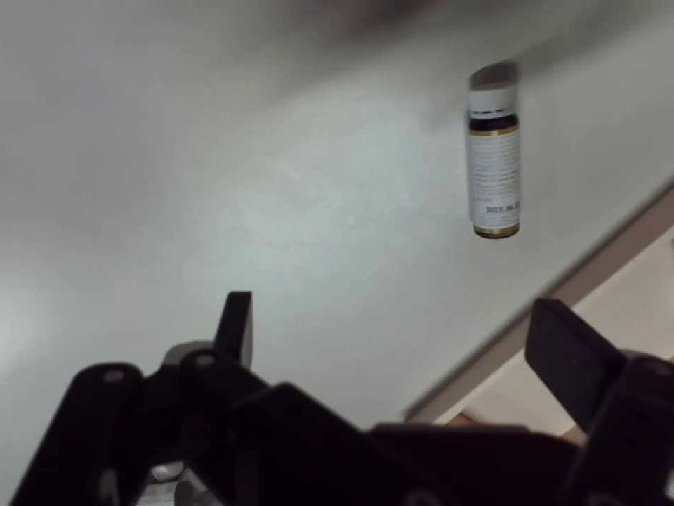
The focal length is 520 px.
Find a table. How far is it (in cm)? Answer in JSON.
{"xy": [124, 139], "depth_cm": 30.2}
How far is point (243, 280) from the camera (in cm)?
33.5
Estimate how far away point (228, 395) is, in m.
0.103
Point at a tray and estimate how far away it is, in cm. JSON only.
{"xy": [639, 239], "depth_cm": 27.8}
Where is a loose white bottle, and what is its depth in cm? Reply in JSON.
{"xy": [493, 180], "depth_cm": 27.1}
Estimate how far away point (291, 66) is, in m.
0.273
